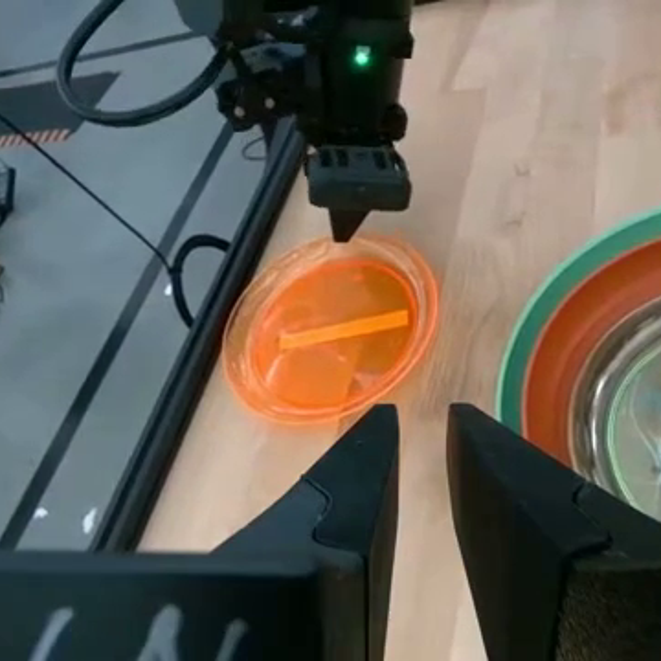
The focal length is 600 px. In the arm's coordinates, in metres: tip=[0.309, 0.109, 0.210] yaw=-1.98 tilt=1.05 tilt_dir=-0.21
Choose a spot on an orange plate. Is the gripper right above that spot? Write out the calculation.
Orange plate: at (331, 327)
Spot straight below the gripper: (547, 657)
Error right in the picture: about -0.111 m
Error up in the picture: about 0.215 m
Picture right, in the arm's axes = (cos(yaw), sin(yaw)) = (cos(-1.98), sin(-1.98)) = (-0.398, -0.917)
Picture up, in the arm's axes = (-sin(yaw), cos(yaw)) = (0.917, -0.398)
Move = error right * picture right + error up * picture up = -0.111 * (-0.398, -0.917) + 0.215 * (0.917, -0.398) = (0.241, 0.016) m
New position = tip + move = (0.309, 0.109) + (0.241, 0.016) = (0.550, 0.125) m
Length of the move = sqrt(0.241^2 + 0.016^2) = 0.242 m
Lined up (within 0.02 m)? 0.242 >= 0.02, so no
